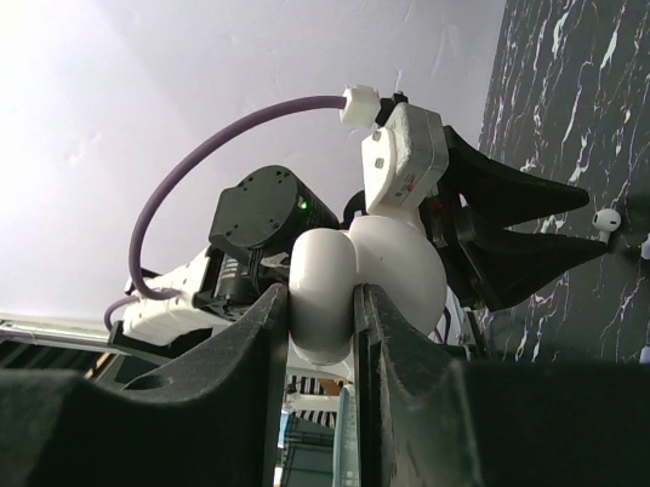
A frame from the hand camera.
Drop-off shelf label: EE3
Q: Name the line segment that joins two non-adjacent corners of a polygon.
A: It is called a diagonal.
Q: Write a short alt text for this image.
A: Two robot grippers near a dark marble-patterned surface, one holding a white rounded object and one by a white earbud.
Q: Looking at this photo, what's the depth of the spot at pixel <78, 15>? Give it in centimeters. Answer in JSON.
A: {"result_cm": 77.2}
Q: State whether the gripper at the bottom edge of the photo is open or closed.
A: Closed on an object
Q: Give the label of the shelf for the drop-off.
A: EE3
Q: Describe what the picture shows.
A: A dark gripper holds a white rounded object in the foreground, while a black and white robot arm with black fingers reaches toward a white earbud on a dark surface with white veins.
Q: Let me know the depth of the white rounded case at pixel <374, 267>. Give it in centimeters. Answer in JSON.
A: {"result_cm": 15.2}
